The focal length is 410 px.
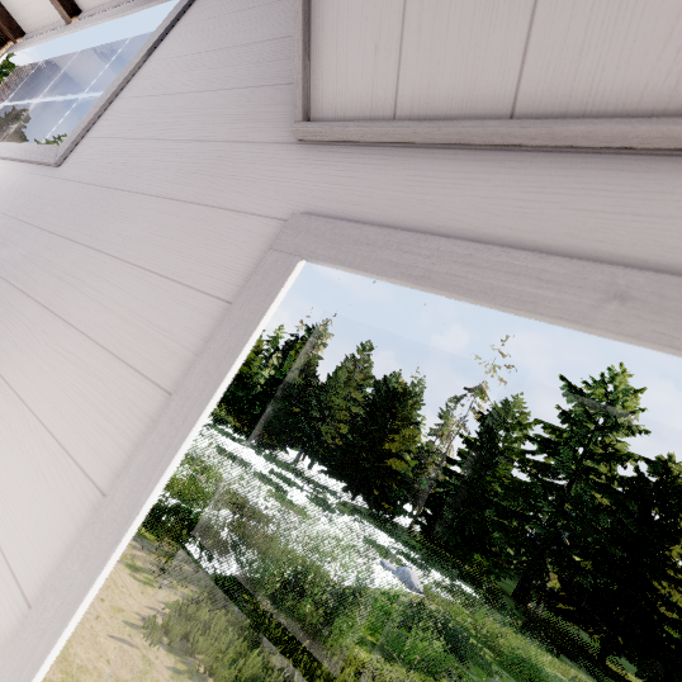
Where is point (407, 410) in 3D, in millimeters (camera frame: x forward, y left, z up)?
(56595, -9083, -9726)

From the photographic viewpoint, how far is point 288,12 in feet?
4.59

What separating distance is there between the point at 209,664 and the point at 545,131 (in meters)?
6.45

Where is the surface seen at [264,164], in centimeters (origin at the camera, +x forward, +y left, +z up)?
(103, 20, 44)

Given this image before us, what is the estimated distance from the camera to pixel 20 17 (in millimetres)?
3312

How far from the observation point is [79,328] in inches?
40.5

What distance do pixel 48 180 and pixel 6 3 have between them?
3.03m

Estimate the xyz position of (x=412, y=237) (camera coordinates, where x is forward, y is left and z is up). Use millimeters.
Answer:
(701, -119, 173)

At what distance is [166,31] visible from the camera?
1840 millimetres

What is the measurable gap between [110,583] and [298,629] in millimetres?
3049

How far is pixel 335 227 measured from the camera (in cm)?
79

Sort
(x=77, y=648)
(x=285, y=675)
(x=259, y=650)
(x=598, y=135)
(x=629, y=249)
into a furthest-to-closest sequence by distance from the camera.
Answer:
(x=259, y=650) > (x=285, y=675) > (x=77, y=648) > (x=598, y=135) > (x=629, y=249)

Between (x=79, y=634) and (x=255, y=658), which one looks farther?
(x=255, y=658)

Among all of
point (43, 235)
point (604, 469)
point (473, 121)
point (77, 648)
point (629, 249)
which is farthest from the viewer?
point (604, 469)

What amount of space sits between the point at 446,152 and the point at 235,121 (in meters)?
0.71

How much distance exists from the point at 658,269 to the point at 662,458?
159 ft

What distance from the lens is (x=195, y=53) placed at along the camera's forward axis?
158cm

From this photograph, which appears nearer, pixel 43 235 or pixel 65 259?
pixel 65 259

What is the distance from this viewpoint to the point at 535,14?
2.19 ft

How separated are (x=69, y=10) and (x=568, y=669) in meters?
30.3

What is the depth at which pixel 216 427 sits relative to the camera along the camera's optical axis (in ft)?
91.9

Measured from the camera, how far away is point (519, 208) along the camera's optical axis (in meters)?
0.67

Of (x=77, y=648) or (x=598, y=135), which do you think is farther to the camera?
(x=77, y=648)
